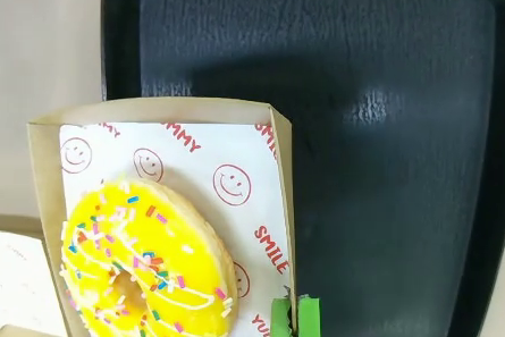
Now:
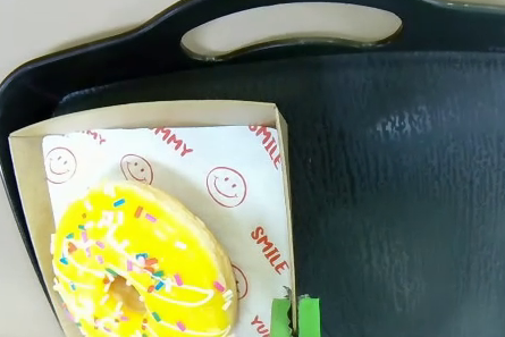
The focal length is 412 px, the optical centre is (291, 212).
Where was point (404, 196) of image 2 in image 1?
[384, 67]
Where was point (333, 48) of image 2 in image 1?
out of view
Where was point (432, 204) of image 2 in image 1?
[404, 75]
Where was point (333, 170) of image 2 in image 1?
[336, 42]
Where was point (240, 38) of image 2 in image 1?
out of view
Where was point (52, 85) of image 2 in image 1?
out of view
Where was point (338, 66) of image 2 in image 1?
out of view
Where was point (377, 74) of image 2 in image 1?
out of view
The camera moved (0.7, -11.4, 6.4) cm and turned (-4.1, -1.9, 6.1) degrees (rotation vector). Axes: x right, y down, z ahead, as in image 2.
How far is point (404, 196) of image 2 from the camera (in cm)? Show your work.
In image 1: (384, 67)
Lens distortion: too large to triangulate
Estimated depth: about 18.5 cm
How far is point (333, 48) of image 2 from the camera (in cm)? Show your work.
In image 1: out of view, so can't triangulate
Estimated depth: about 15.6 cm
